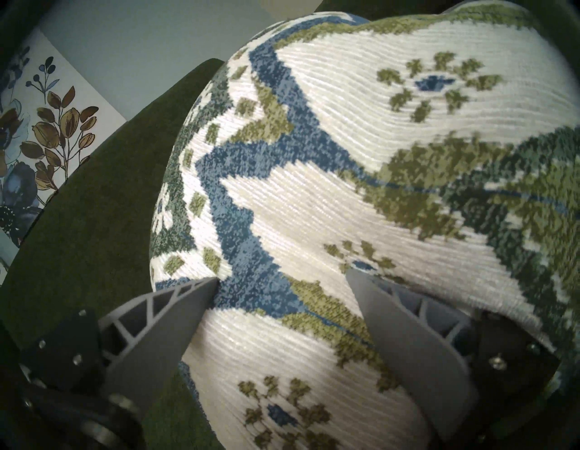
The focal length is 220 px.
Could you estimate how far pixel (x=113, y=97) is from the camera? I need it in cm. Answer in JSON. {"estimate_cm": 72.4}
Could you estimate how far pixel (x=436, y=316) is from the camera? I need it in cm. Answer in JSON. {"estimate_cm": 6.9}
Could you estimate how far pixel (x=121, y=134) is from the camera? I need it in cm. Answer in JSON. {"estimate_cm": 47.9}
